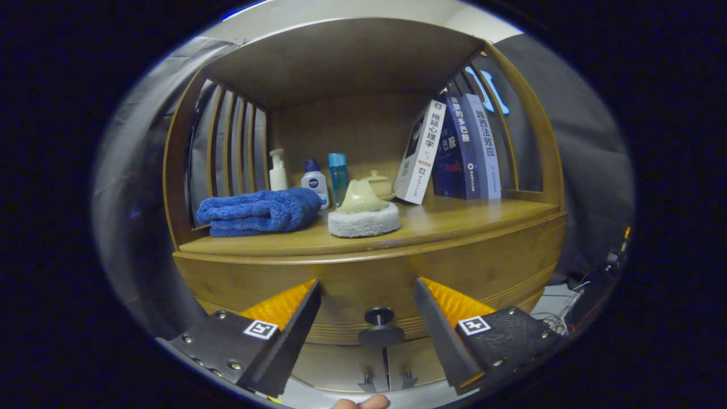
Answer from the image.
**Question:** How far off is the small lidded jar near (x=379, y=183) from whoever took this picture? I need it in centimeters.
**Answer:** 38.2 centimeters

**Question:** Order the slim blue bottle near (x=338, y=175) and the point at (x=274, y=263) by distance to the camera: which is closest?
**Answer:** the point at (x=274, y=263)

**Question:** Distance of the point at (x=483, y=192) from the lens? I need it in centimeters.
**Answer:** 30.4 centimeters

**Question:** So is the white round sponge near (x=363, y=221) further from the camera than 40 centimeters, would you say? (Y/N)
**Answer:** N

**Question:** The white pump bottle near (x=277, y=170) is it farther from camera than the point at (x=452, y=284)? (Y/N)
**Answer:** Y

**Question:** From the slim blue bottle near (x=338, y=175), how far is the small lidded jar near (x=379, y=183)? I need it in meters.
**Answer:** 0.094 meters

